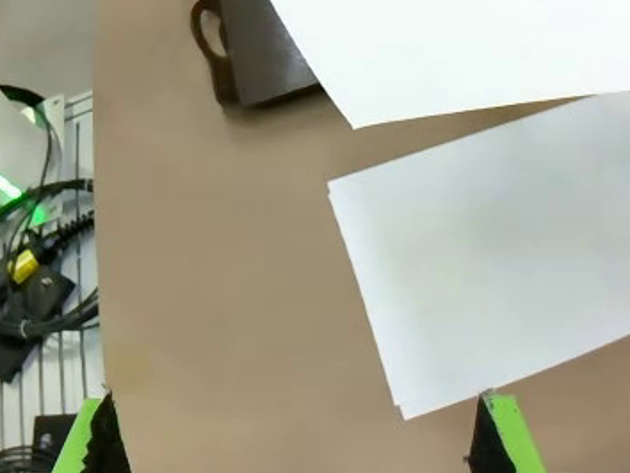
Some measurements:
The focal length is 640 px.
Looking through the camera, point column 198, row 164 is about 24.0 inches away.
From the lens, point column 212, row 75 is about 24.6 inches away.
The distance from the camera to point column 436, row 216 is 20.5 inches.
Depth comparison of point column 31, row 207 and point column 73, row 45: the farther is point column 73, row 45.
